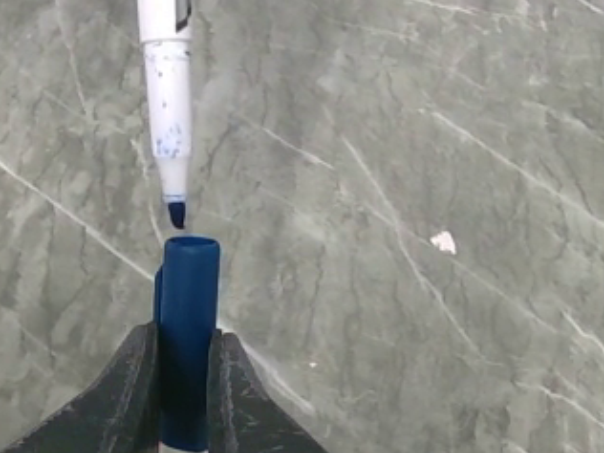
[request] How much further from the lens than pixel <287, 285> is pixel <411, 64>? Use millimeters. Roughly is fine. Reply in plain English.
[reply] Something like 58 millimetres.
[request] How far does pixel <100, 222> lie from the point of view of this shot? Use millimeters. Roughly is fine. Reply in plain English.
[reply] I'd say 260 millimetres.
[request] What's the spatial distance between pixel <100, 222> and pixel <411, 64>? Use millimeters. Roughly is fine. Reply in plain English.
[reply] ~144 millimetres
[request] Range to pixel <373, 257>? Use millimeters. Roughly is fine. Reply in plain English.
[reply] Close to 270 millimetres.
[request] Give me the range from the camera to pixel <591, 85>. Use millimeters. Roughly is fine. Reply in plain English.
[reply] Depth: 326 millimetres.
[request] Next, the distance between pixel <218, 257> and pixel <591, 85>. Use millimeters. Roughly is fine. Reply in plain English.
[reply] It comes to 237 millimetres.
[request] How much distance separates the camera from pixel <249, 52>? Use millimeters. Roughly is fine. Reply in plain English.
[reply] 307 millimetres.
[request] please estimate depth for pixel <218, 257>
Use millimeters. Roughly is fine. Reply in plain English.
[reply] 142 millimetres from the camera.
